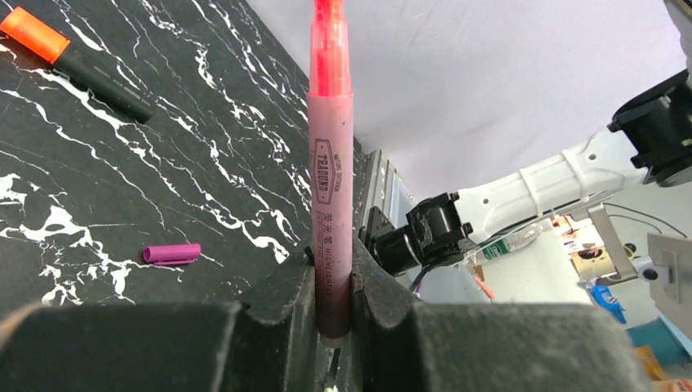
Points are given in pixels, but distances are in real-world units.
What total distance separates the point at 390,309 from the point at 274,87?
50.0 centimetres

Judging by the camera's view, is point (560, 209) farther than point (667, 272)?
No

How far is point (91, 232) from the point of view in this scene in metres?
0.23

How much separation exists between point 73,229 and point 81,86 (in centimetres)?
12.2

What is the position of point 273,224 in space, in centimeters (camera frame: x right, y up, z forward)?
(-7.2, -2.8, 38.7)

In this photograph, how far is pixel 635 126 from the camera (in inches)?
14.42

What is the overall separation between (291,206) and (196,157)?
12.9 centimetres

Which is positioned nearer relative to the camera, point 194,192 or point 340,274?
point 340,274

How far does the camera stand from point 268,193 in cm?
40.4

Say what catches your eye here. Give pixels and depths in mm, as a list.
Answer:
- thin pink pen [330,162]: 88 mm
- magenta cap [171,253]: 264 mm

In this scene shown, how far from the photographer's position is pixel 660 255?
0.76m

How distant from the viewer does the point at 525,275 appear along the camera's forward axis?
2514mm

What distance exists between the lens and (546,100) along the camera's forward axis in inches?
25.32

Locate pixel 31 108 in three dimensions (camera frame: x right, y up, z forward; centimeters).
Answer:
(-21.0, 6.2, 23.8)

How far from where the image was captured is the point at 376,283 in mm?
91

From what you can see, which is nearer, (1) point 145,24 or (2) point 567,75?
(1) point 145,24

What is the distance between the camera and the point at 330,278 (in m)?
0.10

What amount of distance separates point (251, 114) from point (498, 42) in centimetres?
44.3
